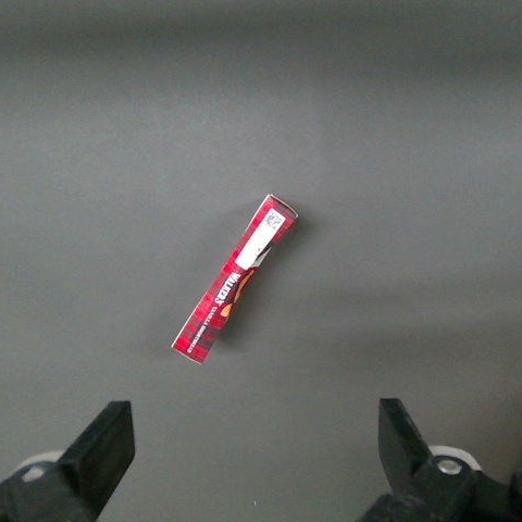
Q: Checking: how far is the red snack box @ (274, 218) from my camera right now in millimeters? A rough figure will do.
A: Approximately 476 mm.
